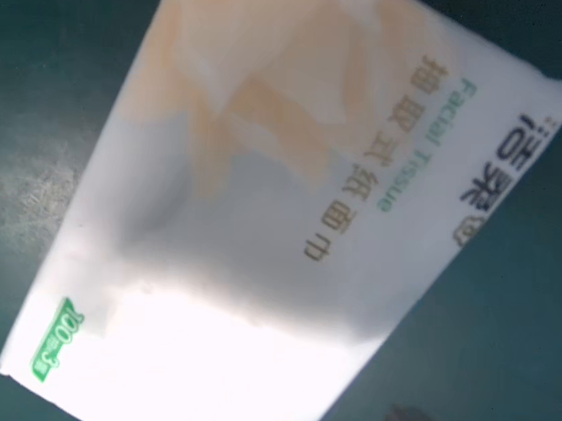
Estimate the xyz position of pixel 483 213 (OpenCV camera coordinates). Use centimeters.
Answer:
(4.3, 0.0, 11.6)

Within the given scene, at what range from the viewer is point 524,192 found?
172mm

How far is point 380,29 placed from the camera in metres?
0.10

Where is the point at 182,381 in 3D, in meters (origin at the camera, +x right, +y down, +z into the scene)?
(-0.028, 0.044, 0.123)

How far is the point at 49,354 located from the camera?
11.5cm

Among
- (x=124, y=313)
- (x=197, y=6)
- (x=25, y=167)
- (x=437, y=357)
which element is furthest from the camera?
(x=437, y=357)

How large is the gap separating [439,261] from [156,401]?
8.0 cm

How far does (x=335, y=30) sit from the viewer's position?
0.328 ft

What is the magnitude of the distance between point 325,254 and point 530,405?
12.8 centimetres

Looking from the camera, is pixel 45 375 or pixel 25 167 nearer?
pixel 45 375

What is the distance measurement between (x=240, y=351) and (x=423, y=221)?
2.11 inches

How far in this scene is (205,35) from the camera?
0.10m

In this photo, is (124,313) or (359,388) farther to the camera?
(359,388)

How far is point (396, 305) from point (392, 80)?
5.0 centimetres

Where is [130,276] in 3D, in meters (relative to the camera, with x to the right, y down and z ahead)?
(-0.039, 0.016, 0.111)

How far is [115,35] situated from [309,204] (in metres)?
0.09

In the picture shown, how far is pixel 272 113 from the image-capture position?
0.340 feet

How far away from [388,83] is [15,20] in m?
0.12

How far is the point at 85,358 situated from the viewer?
4.62 inches

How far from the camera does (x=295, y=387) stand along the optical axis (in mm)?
127

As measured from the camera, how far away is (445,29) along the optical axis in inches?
4.04

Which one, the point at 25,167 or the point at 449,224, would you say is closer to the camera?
the point at 449,224

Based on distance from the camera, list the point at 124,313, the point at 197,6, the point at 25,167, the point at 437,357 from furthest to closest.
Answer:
the point at 437,357 > the point at 25,167 > the point at 124,313 > the point at 197,6
